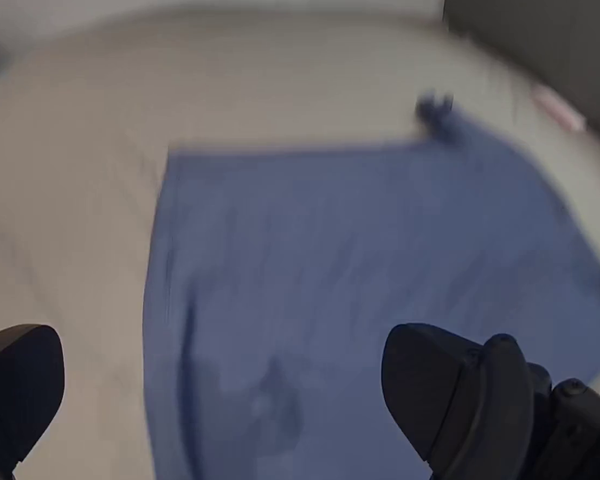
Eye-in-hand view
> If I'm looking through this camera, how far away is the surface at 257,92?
56.1 centimetres
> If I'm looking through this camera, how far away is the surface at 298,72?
63.6 centimetres
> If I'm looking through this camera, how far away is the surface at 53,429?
18.8 centimetres
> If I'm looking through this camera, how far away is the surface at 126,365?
24.6 centimetres
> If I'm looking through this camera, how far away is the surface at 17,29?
69.1 centimetres
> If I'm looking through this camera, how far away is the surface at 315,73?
64.1 centimetres
